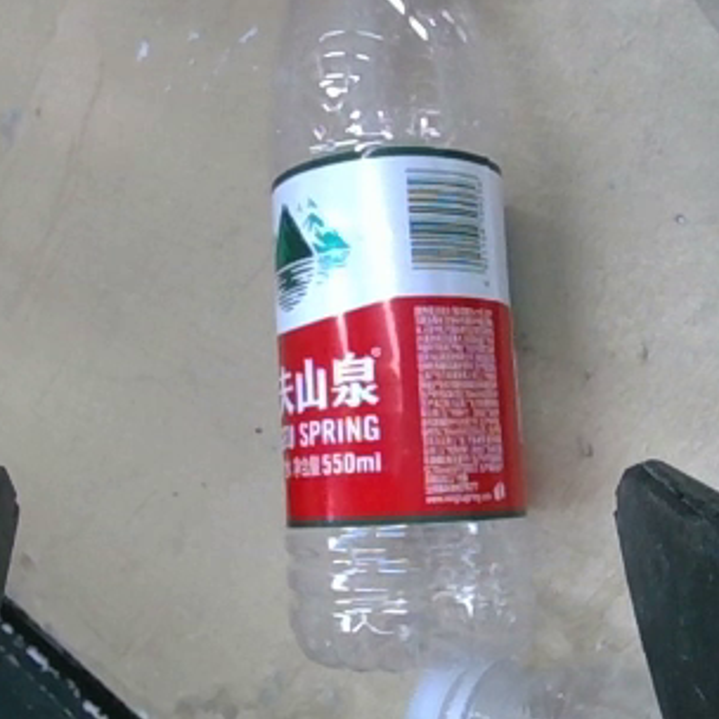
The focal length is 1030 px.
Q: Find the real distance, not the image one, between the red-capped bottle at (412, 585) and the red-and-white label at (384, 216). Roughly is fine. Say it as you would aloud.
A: nine centimetres
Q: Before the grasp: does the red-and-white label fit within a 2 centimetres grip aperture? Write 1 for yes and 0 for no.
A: 0
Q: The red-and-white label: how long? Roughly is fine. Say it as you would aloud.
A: nine centimetres
